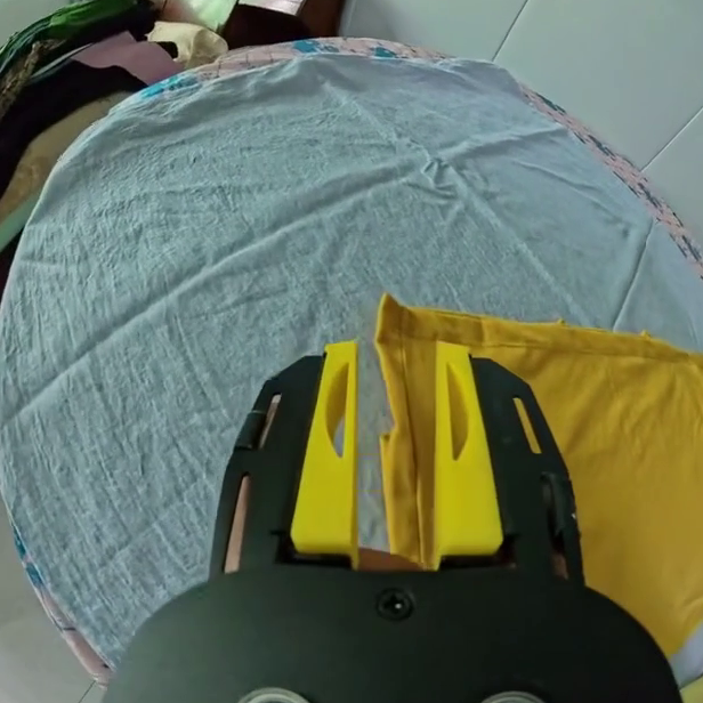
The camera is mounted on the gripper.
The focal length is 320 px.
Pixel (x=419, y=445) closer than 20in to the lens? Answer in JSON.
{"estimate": true}
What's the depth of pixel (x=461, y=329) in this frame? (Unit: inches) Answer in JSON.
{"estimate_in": 9.4}
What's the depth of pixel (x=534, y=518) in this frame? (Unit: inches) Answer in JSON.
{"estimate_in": 2.3}
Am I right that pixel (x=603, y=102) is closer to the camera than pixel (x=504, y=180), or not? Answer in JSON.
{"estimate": false}
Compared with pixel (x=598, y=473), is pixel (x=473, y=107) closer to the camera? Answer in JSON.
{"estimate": false}
